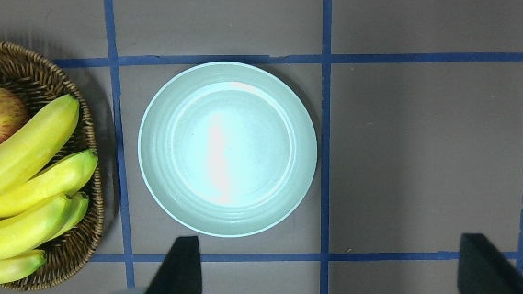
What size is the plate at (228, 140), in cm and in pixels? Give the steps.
Real size ≈ 19.8 cm
Opposite edges: (138, 149), (316, 149)
Apparent size = 316 - 138 = 178 px
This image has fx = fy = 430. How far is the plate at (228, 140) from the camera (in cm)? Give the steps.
Distance from the camera = focal length · real size / apparent size = 430 · 19.8 / 178 = 47.8 cm
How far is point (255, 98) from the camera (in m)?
0.483
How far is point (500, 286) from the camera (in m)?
0.114
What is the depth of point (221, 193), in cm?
50.3
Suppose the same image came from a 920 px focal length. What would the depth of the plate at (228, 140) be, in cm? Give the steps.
Distance from the camera = focal length · real size / apparent size = 920 · 19.8 / 178 = 102.3 cm
